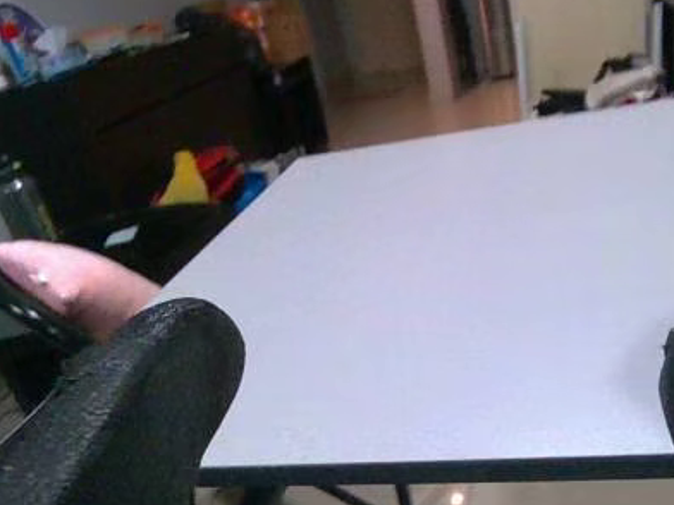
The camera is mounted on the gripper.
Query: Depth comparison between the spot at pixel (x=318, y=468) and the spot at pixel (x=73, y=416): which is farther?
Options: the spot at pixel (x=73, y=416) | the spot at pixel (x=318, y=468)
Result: the spot at pixel (x=318, y=468)
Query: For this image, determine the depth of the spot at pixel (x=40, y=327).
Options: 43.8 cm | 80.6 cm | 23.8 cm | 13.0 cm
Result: 80.6 cm
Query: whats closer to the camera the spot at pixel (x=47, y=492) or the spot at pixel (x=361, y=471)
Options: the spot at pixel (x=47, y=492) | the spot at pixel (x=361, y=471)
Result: the spot at pixel (x=47, y=492)
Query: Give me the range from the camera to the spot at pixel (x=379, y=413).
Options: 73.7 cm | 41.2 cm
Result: 41.2 cm
